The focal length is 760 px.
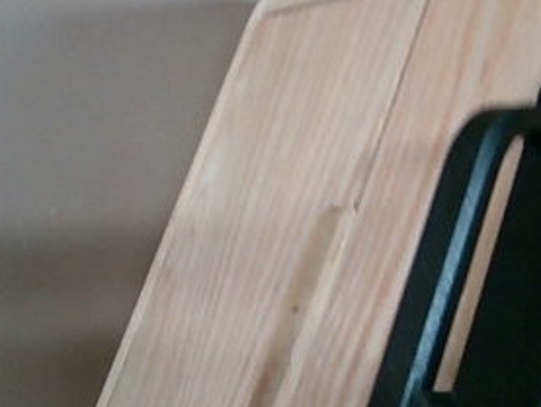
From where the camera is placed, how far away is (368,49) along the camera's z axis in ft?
0.960

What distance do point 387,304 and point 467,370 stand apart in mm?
48

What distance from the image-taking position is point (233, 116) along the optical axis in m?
0.385

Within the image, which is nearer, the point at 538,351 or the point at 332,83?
the point at 538,351

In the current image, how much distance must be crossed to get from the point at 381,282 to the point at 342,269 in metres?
0.024

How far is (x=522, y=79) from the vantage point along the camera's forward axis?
21.4cm

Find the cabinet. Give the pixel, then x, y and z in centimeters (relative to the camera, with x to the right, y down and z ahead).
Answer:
[260, 288], at (-0.4, 3.3, 30.2)

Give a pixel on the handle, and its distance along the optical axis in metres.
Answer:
[456, 288], 0.168 metres

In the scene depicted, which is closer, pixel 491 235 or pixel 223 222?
pixel 491 235

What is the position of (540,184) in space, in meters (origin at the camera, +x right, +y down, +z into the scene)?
(0.066, -0.005, 0.187)

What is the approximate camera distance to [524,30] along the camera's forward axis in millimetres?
220

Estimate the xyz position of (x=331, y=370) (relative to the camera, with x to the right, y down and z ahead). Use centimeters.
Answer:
(1.9, 5.2, 24.6)

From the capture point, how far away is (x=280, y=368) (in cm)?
27.0

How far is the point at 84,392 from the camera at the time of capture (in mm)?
402

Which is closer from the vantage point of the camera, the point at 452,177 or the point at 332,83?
the point at 452,177

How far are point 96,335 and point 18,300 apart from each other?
0.045 meters

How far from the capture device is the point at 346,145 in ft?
0.931

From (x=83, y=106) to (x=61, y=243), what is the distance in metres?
0.071

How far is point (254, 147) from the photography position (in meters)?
0.351
